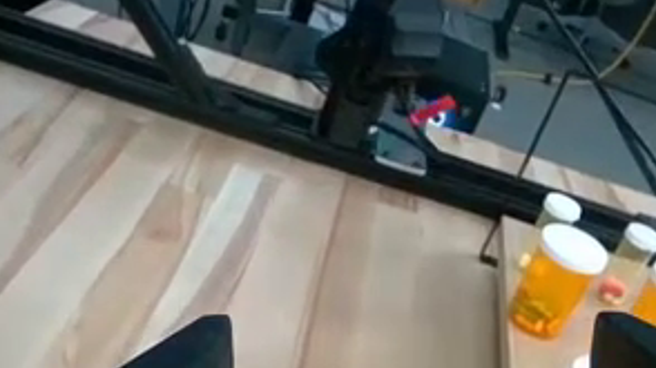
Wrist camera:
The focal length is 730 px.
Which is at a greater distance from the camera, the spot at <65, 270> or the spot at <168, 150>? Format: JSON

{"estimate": "spot at <168, 150>"}

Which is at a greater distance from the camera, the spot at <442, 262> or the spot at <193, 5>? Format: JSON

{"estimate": "spot at <193, 5>"}

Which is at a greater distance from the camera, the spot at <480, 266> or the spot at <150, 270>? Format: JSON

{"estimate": "spot at <480, 266>"}

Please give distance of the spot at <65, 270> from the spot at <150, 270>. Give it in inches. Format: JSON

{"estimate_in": 2.1}

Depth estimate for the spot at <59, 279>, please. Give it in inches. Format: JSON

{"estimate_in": 18.2}

